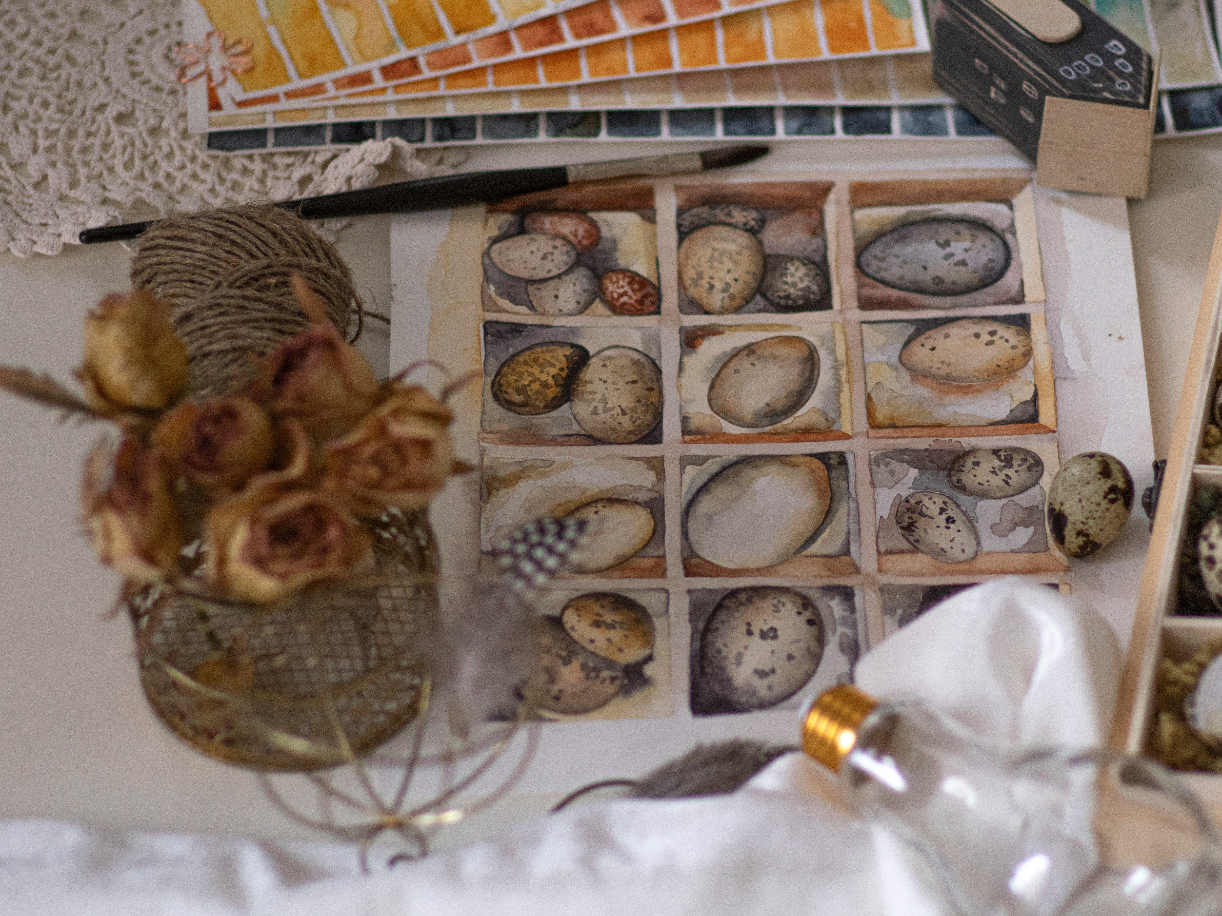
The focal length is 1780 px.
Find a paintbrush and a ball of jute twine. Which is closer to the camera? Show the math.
Paintbrush: pixel (476, 186), depth ≈ 65.9 cm
Ball of jute twine: pixel (239, 288), depth ≈ 55.4 cm
Depths: 55.4 < 65.9
Closer: ball of jute twine
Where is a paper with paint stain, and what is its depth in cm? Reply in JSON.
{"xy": [691, 61], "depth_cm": 70.7}
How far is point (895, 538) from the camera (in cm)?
58.7
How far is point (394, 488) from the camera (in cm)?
45.3
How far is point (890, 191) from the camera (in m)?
0.67
